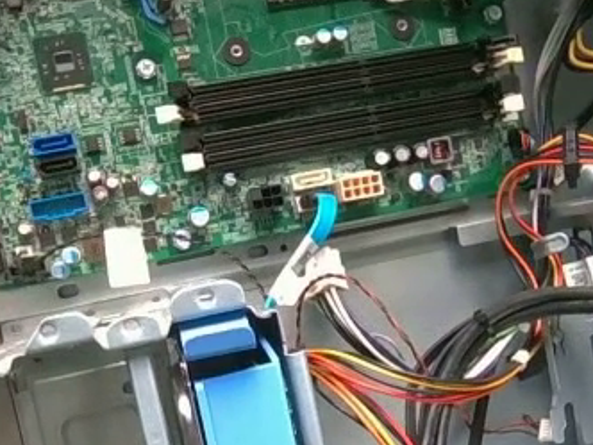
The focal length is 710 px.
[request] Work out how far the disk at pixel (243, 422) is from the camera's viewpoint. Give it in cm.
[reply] About 16.5 cm
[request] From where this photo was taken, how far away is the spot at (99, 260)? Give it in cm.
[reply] About 29.8 cm
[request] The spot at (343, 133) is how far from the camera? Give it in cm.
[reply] About 32.0 cm
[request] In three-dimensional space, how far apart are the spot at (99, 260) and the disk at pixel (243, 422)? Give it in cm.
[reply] About 15.4 cm
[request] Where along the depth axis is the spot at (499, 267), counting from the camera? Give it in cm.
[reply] About 34.9 cm
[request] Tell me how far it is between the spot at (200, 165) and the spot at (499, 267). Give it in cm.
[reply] About 15.7 cm
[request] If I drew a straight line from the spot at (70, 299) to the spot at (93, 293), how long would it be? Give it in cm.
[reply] About 1.0 cm
